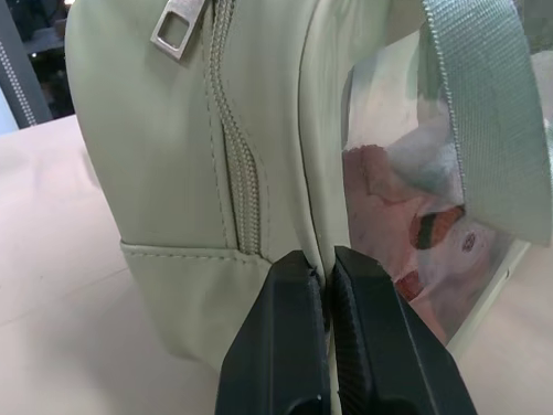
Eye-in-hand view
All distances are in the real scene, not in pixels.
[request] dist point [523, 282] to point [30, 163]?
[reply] 44.0 cm
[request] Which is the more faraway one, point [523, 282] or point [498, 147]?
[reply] point [523, 282]
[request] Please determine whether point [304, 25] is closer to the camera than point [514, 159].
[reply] yes
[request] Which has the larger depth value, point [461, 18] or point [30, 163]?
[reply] point [30, 163]
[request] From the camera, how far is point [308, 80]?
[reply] 8.8 cm
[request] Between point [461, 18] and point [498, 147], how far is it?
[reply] 3.6 cm
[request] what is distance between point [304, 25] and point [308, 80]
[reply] 1.0 cm
